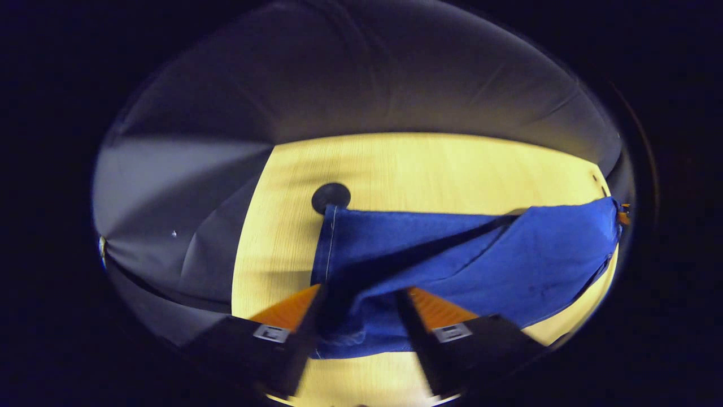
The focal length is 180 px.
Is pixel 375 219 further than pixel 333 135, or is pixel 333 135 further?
pixel 333 135

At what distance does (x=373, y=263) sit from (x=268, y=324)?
0.118 metres

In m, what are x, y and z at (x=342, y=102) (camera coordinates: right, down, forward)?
(-0.024, -0.150, 0.193)

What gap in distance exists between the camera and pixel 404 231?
0.578ft

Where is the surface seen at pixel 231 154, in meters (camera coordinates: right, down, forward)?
(-0.233, -0.106, 0.251)

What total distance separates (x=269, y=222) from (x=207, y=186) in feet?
0.651

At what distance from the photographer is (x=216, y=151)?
0.739 feet

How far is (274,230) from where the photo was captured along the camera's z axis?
203 millimetres

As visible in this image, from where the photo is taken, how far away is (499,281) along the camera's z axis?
13.5 centimetres

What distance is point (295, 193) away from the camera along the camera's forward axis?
22.5 centimetres

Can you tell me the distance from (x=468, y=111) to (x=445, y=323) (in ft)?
0.877

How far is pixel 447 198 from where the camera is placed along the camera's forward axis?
7.56 inches

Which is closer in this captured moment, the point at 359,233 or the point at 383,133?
the point at 359,233

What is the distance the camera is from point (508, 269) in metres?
0.139

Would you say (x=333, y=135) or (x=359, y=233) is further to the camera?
(x=333, y=135)

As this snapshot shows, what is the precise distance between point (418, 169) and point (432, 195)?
0.045 meters

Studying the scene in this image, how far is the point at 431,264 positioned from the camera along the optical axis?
155 mm

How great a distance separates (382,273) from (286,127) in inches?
10.28

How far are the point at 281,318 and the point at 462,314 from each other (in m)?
0.102

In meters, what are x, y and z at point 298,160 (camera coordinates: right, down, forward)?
(-0.094, -0.079, 0.252)

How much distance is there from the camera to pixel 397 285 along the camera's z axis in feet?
0.478
